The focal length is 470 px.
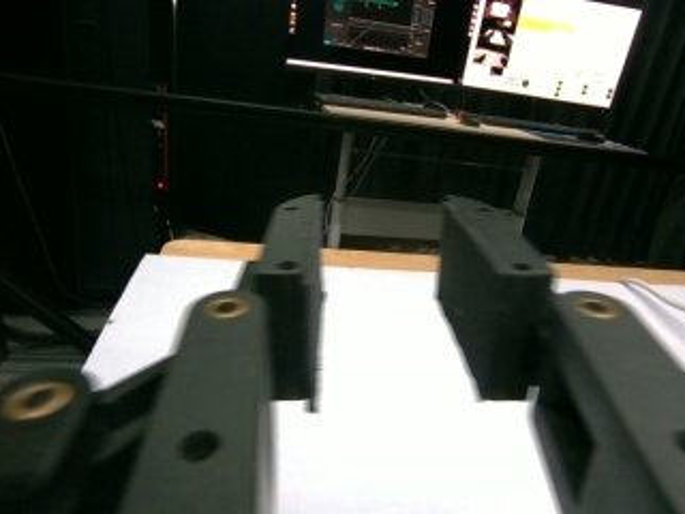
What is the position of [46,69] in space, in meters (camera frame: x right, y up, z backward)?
(-0.746, 0.471, -1.170)

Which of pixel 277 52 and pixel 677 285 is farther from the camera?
pixel 277 52

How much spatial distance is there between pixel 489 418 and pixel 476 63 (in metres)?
1.533

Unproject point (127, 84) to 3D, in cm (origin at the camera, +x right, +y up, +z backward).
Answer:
(-60.8, 48.7, -131.4)

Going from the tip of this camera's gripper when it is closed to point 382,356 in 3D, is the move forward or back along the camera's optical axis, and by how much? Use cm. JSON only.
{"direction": "forward", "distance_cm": 23.4}

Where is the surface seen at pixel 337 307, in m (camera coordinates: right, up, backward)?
(-0.005, -0.044, -0.409)

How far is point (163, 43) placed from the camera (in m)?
1.417

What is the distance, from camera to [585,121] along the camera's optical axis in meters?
2.112

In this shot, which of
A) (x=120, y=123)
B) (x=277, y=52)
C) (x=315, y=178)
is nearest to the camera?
(x=120, y=123)

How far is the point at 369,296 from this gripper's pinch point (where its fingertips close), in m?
0.326

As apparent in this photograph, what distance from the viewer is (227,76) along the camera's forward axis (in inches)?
73.60

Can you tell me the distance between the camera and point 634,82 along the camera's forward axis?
2131 mm

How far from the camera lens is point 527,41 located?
5.073 feet

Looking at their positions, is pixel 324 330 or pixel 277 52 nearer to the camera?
pixel 324 330

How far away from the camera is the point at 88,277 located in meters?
1.526

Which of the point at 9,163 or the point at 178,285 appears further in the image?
the point at 9,163

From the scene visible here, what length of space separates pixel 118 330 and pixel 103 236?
1308mm

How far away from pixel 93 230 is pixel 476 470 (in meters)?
1.503

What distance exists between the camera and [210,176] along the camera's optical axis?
2.036 meters

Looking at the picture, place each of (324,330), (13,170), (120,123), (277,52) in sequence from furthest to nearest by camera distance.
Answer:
(277,52), (120,123), (13,170), (324,330)

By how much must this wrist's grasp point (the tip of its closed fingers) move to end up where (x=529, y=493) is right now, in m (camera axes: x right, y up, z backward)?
(0.087, -0.122, -0.129)

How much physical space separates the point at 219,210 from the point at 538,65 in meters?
1.400

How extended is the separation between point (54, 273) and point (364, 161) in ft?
4.464

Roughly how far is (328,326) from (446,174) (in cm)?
200.4

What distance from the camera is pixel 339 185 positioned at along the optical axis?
5.886 feet

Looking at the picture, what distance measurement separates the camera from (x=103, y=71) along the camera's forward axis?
125.7 centimetres

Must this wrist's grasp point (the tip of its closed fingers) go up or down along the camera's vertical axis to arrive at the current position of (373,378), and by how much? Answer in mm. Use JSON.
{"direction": "down", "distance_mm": 81}
